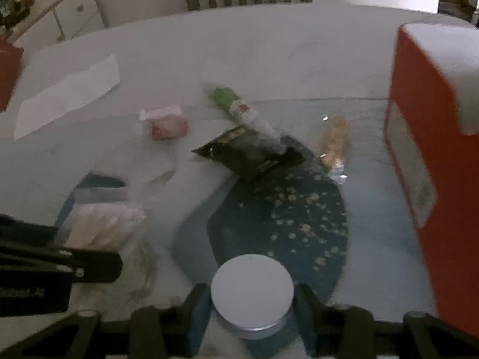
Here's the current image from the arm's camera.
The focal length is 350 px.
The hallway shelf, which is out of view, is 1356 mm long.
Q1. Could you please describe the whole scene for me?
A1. Several small packets and wrapped items, including a dark one and a green and white one, lie on a table with a blue and pale surface. A red box stands at the right, and a round white-topped object sits near the bottom between dark gripper parts. The lighting is dim, and a piece of white paper or similar material lies at the upper left.

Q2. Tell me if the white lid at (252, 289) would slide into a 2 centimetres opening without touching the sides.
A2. nope

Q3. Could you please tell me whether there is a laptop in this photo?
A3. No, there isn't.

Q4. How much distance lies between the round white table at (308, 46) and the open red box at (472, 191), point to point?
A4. 33.1 centimetres

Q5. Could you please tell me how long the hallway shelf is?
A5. 1356 mm

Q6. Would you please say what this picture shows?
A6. It shows a robot gripper's view of a table with several small wrapped items and a round white-topped object on it.

